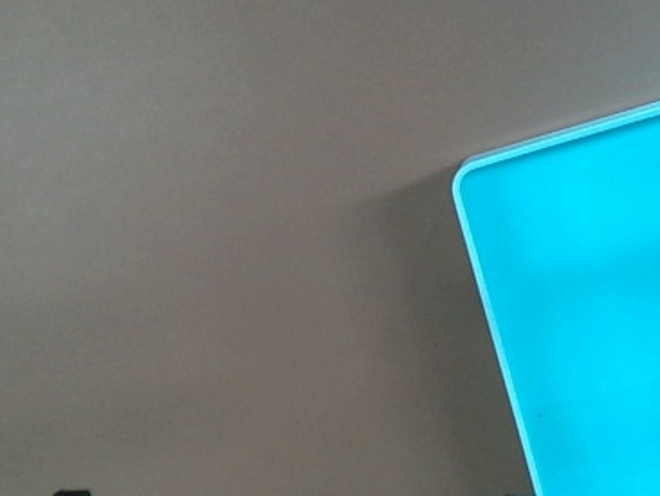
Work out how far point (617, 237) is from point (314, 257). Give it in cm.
Around 21.0 cm, point to point.
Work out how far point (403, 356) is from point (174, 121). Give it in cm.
Around 23.3 cm, point to point.
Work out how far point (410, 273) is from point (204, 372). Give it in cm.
Around 17.3 cm, point to point.
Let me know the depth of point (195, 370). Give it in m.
That's 0.528 m.
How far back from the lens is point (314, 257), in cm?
About 49.9 cm from the camera.
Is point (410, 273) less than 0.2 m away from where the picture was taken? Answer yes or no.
no
